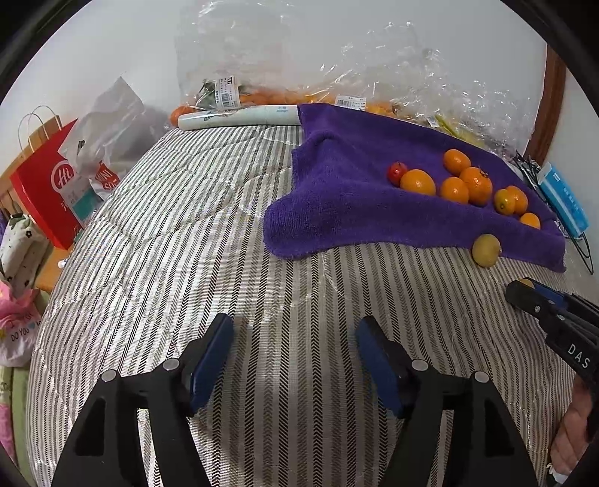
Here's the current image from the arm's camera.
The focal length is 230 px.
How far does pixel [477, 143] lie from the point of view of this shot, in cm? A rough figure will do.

27

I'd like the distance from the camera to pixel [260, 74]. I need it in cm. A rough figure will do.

30

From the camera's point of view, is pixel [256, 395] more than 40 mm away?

Yes.

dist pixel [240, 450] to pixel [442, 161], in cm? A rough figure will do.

38

